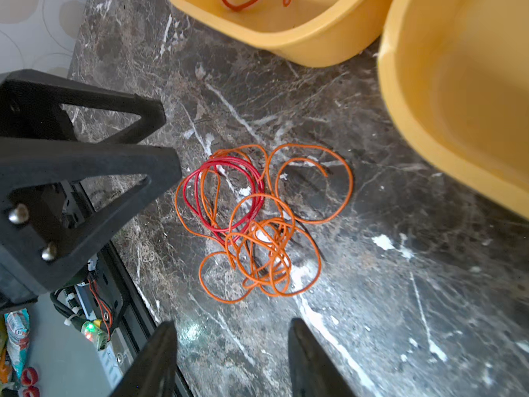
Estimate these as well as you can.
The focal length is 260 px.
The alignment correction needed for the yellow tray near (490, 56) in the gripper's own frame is 124 millimetres right and 84 millimetres up.
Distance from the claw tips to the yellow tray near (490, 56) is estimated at 166 millimetres.
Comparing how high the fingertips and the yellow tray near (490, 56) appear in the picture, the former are lower.
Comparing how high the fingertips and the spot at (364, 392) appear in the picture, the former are higher.
